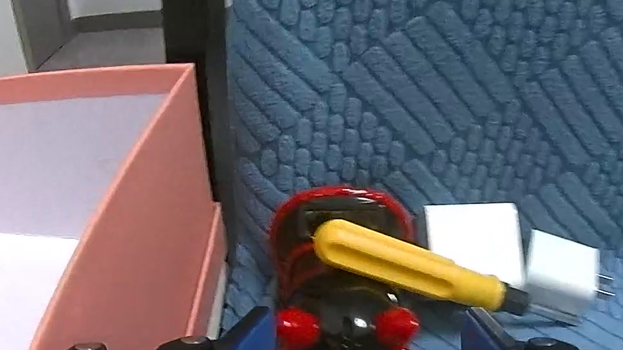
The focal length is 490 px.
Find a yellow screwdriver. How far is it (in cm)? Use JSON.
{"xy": [409, 268], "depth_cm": 22.1}
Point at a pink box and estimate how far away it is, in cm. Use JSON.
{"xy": [113, 214], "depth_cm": 14.0}
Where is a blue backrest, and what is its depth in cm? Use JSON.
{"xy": [531, 27], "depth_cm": 22.0}
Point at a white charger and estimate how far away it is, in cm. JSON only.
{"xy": [560, 280], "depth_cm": 26.4}
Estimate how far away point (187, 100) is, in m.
0.211
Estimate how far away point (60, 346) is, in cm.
10.4
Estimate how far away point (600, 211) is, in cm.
28.7
